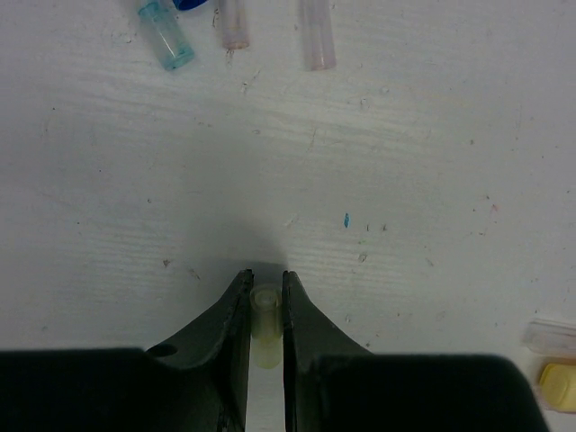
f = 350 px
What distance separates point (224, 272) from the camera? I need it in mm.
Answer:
149 millimeters
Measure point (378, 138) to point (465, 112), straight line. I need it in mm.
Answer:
42 millimeters
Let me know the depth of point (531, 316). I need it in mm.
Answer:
184 millimeters
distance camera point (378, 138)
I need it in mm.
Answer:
148 millimeters
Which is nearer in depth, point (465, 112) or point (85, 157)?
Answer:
Point (85, 157)
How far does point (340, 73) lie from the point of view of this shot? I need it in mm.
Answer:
139 millimeters
